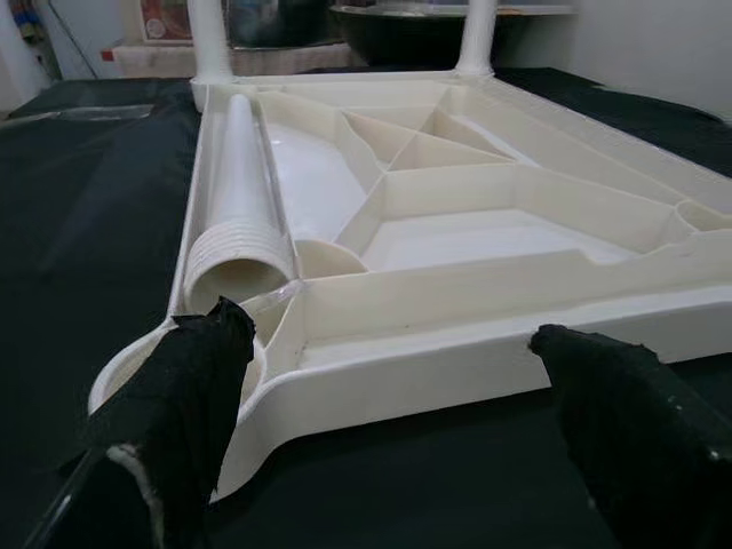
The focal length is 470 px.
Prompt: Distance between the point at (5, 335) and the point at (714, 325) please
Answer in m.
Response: I'd say 0.324 m.

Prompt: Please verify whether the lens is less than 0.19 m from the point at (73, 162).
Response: No

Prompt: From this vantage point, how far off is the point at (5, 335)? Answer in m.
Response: 0.227 m, roughly.

